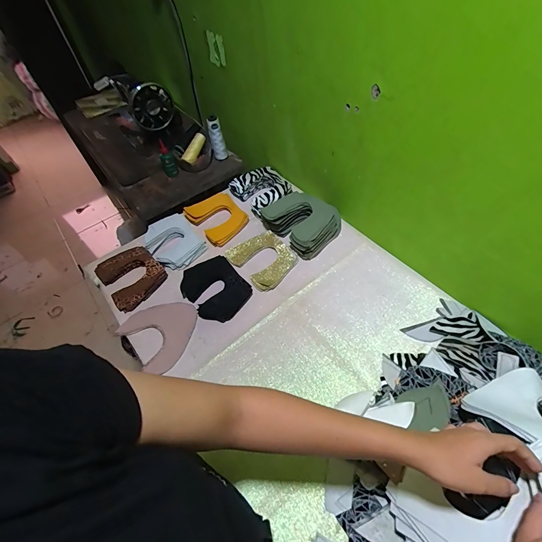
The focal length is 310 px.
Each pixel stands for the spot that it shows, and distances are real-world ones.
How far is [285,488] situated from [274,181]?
737 mm

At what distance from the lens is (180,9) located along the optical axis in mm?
1004

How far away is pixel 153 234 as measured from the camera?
83.5cm

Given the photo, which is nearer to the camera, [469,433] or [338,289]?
[469,433]

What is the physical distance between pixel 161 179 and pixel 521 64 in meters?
0.948

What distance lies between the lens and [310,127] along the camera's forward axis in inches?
31.31

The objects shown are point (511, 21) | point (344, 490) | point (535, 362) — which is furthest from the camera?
point (535, 362)

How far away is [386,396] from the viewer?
0.556m

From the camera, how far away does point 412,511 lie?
0.405 m

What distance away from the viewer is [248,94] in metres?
0.937

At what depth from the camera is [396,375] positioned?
1.914 ft

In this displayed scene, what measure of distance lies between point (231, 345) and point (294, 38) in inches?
26.14

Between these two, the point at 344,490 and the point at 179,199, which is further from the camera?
the point at 179,199

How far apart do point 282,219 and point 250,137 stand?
0.385 meters

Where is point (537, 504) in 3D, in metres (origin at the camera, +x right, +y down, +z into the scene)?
(0.294, 0.258, 0.342)

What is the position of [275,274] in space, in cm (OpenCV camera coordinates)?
(1.1, 0.9, 74.4)

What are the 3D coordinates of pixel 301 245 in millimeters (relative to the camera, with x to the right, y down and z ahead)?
(72, -60, 726)

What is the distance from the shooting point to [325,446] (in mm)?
346

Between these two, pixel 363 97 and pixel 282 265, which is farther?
pixel 282 265

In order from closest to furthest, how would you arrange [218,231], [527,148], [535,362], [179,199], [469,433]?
[469,433] → [527,148] → [535,362] → [218,231] → [179,199]

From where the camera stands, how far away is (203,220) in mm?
880

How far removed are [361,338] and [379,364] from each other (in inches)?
2.44

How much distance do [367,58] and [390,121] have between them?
113mm
